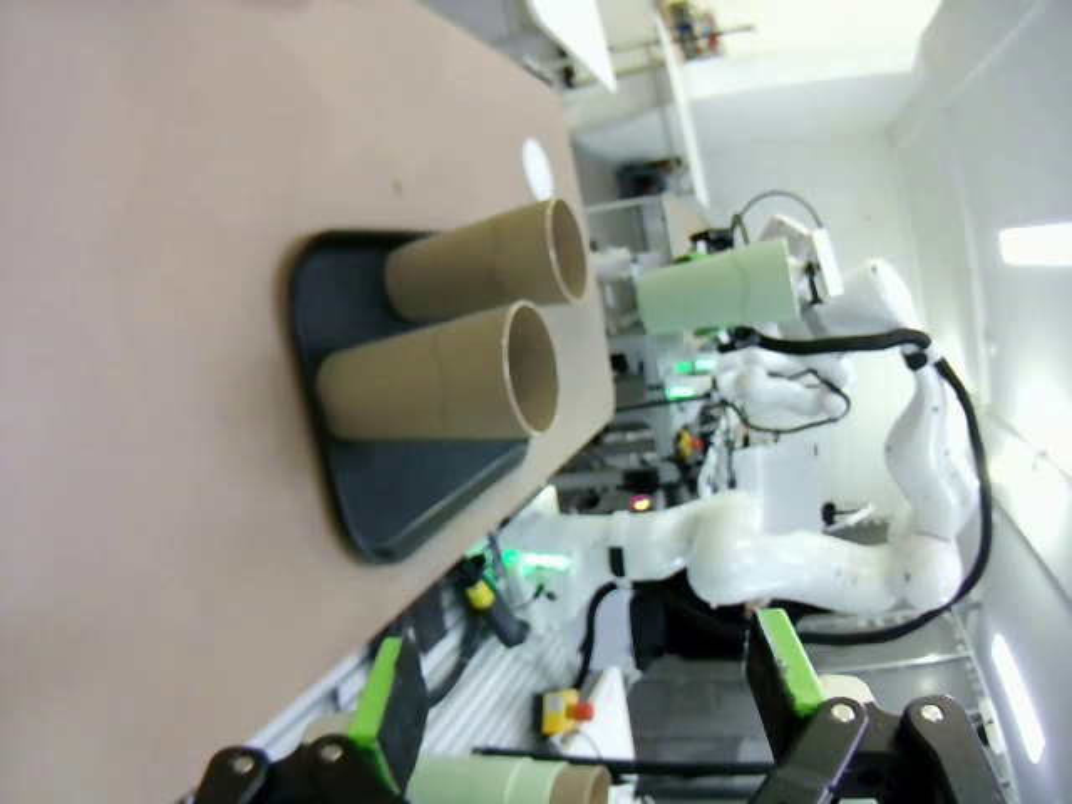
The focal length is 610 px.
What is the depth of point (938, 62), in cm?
304.3
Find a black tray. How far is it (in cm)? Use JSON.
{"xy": [396, 489], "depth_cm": 49.5}
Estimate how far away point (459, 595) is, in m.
0.833
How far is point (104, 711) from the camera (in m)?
0.234
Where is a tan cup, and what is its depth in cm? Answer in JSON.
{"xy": [526, 252], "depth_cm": 43.5}
